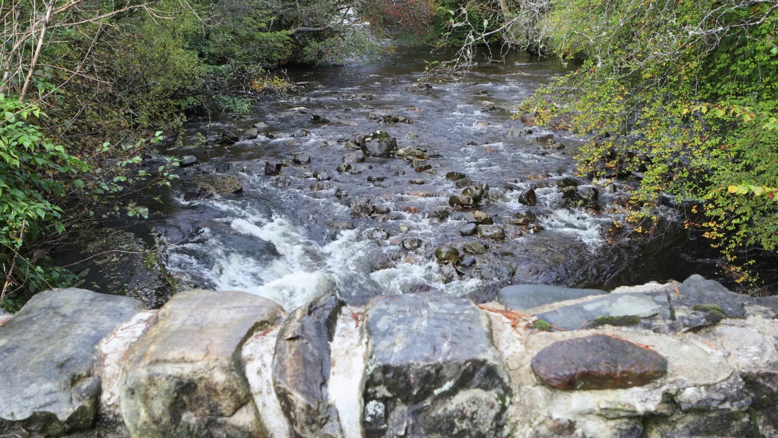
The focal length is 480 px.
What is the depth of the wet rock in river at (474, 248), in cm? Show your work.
Opposite edges: (462, 248), (487, 248)
Real size ≈ 39.7 cm
Size in the image = 487 - 462 = 25 px
Depth = focal length × real size / size in the image = 480 × 39.7 / 25 = 762.2 cm
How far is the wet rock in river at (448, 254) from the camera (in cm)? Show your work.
Opposite edges: (434, 254), (459, 254)
Real size ≈ 39.1 cm
Size in the image = 459 - 434 = 25 px
Depth = focal length × real size / size in the image = 480 × 39.1 / 25 = 750.7 cm
